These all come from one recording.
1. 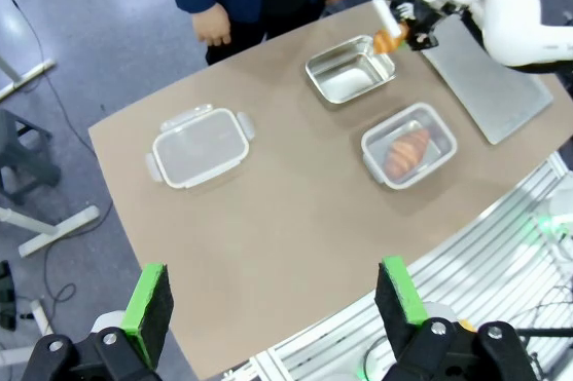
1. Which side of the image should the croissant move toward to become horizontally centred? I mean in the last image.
left
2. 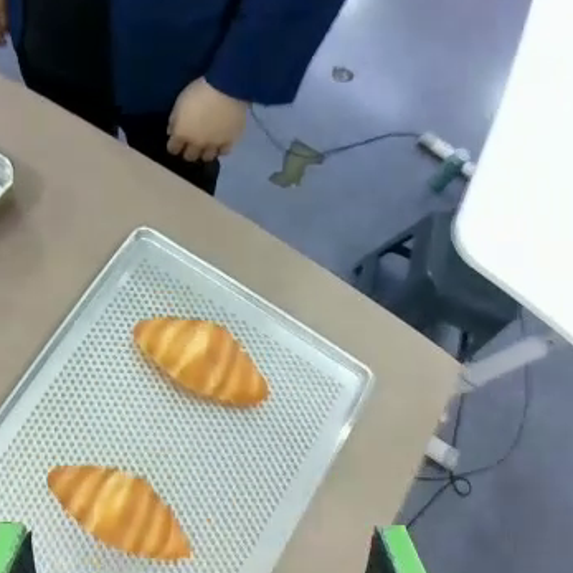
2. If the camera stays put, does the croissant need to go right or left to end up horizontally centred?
right
